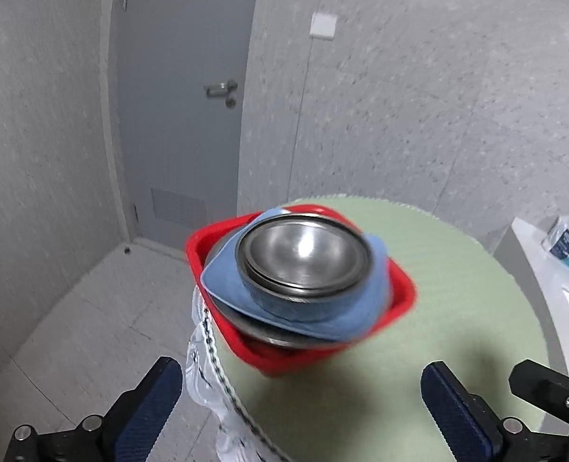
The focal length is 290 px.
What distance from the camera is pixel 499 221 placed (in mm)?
1166

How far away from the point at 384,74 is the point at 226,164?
956mm

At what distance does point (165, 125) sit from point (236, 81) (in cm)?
56.6

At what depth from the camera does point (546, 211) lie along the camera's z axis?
101.9cm

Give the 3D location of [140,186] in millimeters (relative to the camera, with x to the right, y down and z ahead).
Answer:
(-1046, -359, 1957)

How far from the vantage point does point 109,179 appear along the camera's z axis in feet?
6.243

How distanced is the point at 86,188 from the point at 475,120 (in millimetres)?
2297

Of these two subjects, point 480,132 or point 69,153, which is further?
point 69,153

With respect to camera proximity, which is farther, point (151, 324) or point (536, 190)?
point (151, 324)

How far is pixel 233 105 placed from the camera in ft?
4.558

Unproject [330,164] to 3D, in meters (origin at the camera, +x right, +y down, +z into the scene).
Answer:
(0.214, -0.321, 1.368)

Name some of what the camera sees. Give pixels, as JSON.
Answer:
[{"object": "red tray", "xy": [396, 301]}, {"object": "round green table", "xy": [450, 308]}, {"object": "blue bowl", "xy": [299, 313]}, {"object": "steel bowl", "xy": [304, 254]}]

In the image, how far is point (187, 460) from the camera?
1036 mm

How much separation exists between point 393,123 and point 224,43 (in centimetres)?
88.4

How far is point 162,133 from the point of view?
1640 mm

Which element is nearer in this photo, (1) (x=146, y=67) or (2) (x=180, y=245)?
(1) (x=146, y=67)

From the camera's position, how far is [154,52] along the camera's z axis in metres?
1.346

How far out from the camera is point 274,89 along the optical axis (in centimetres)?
125.3
